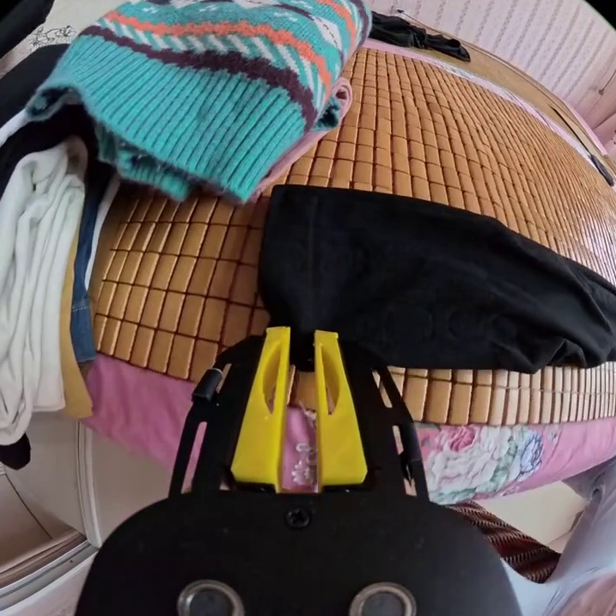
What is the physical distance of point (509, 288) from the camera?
0.226 meters

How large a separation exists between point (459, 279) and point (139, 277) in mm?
365

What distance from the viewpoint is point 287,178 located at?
29.0cm

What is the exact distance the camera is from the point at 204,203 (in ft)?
0.911

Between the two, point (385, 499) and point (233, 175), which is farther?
point (233, 175)

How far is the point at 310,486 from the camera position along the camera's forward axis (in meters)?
0.204

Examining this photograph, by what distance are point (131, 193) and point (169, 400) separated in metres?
0.302

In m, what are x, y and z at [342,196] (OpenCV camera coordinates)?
(0.038, -0.125, 0.255)

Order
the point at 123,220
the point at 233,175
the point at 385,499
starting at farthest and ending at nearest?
the point at 123,220, the point at 233,175, the point at 385,499

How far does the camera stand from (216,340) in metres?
0.233

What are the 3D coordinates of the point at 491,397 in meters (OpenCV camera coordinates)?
(0.207, 0.096, 0.212)

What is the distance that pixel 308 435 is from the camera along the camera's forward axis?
0.688ft

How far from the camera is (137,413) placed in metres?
0.217

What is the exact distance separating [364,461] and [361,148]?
379mm

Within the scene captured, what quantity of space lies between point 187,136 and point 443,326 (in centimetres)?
29.4

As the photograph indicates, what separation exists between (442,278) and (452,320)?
44 millimetres

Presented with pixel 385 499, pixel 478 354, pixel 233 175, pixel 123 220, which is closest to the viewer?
pixel 385 499

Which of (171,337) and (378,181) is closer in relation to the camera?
(171,337)

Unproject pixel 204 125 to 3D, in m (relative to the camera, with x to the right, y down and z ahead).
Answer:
(-0.086, -0.155, 0.161)

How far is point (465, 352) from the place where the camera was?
21.6 centimetres

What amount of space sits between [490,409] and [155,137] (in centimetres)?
41.7

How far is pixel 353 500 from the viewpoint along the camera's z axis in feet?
0.150

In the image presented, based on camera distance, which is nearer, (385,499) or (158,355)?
(385,499)
